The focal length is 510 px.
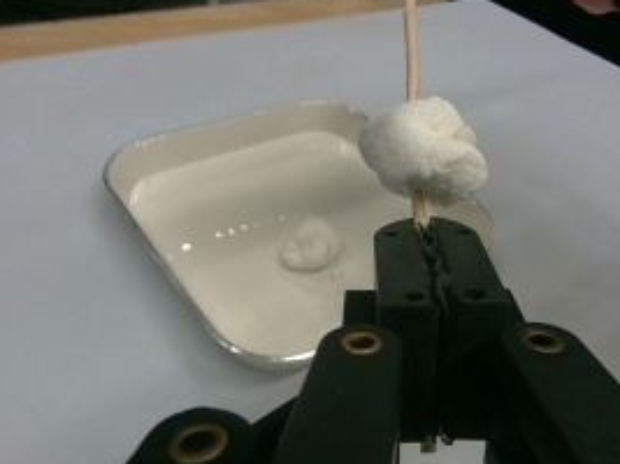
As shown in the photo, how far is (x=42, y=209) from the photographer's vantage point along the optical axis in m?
0.252

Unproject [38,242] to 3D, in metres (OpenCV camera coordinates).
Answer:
(-0.118, 0.005, 0.237)

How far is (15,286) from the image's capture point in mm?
219

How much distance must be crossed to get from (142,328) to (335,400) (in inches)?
6.40

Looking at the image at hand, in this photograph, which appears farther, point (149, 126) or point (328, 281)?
point (149, 126)

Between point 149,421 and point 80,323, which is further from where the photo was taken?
point 80,323

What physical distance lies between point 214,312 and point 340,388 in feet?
0.513

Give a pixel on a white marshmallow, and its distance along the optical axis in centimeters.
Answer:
(421, 147), 12.6 centimeters

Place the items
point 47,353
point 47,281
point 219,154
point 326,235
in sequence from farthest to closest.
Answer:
point 219,154, point 326,235, point 47,281, point 47,353

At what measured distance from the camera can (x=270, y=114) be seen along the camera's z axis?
0.302 m

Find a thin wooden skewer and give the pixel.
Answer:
(412, 38)

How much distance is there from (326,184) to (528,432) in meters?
0.229

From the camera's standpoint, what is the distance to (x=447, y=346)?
0.079m

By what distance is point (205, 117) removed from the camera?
1.063ft

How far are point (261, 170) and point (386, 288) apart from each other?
0.211 meters

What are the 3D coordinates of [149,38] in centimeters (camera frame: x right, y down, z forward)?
(-12.4, -15.3, 42.0)

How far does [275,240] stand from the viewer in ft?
0.812

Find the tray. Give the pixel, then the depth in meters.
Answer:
(161, 161), 0.274 meters

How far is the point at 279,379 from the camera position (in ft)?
0.638

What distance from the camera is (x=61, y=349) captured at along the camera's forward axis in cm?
19.9
